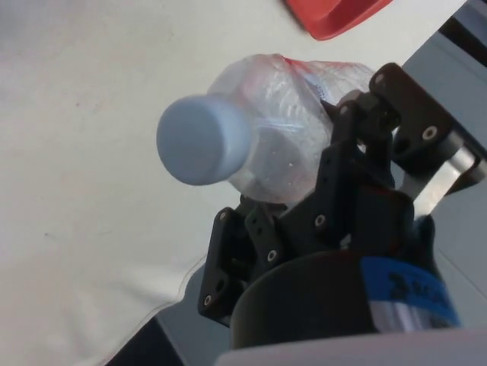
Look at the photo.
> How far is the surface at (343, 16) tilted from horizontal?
55 degrees
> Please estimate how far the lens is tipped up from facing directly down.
64 degrees
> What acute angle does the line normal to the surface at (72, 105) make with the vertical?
0 degrees
